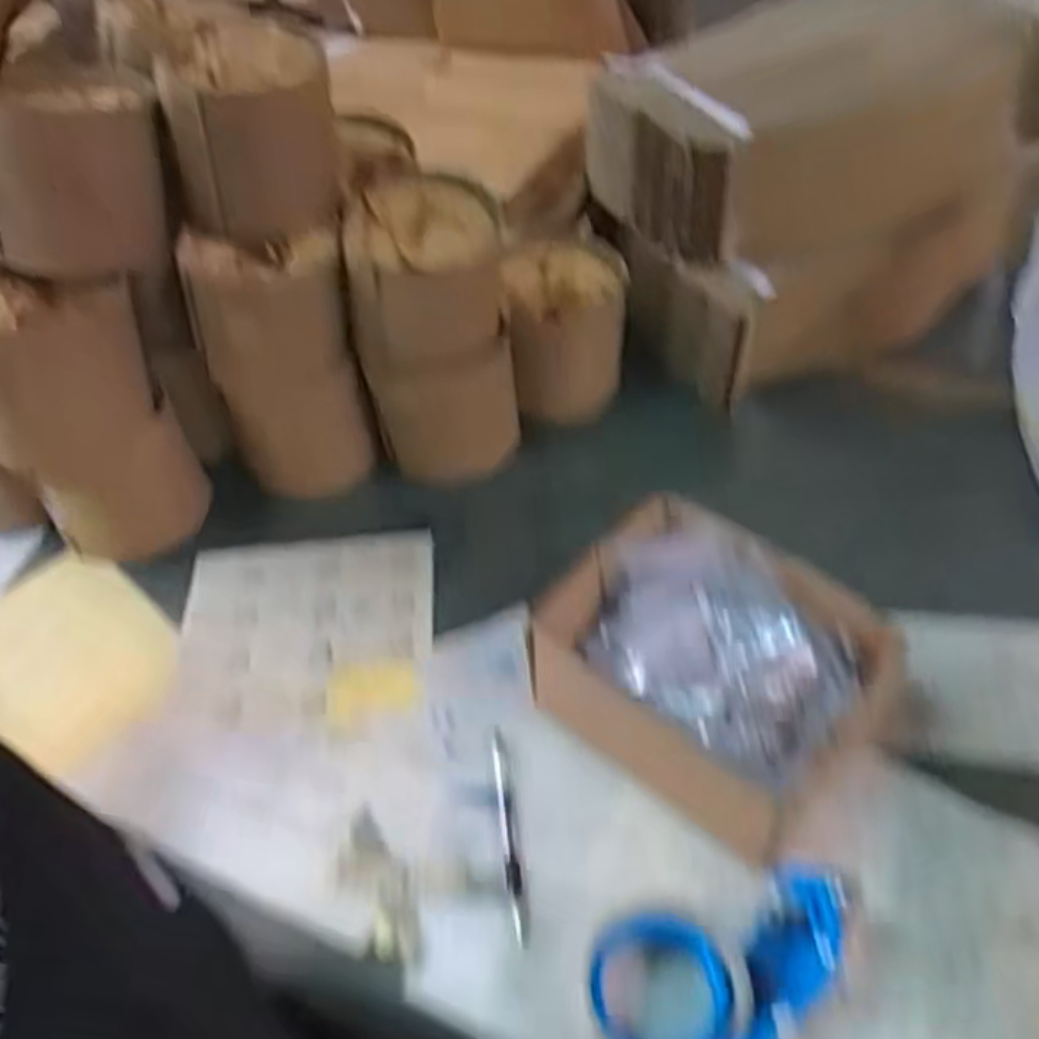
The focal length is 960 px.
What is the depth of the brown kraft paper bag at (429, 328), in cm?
78.7
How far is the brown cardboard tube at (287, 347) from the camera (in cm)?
77.2
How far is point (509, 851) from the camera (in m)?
0.591
